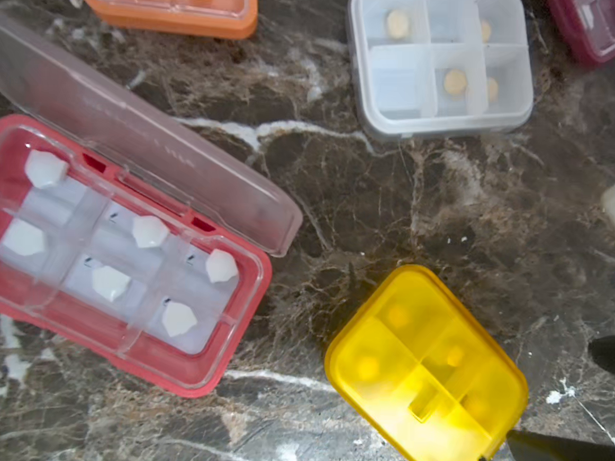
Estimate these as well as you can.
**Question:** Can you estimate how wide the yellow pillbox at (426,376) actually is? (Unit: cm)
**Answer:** 9.9 cm

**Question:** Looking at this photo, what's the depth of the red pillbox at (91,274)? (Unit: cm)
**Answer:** 15.1 cm

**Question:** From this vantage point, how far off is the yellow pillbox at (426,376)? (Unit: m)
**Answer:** 0.172 m

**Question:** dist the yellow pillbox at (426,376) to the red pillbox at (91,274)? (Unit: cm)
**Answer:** 15.4 cm

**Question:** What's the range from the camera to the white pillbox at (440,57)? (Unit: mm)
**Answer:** 176 mm

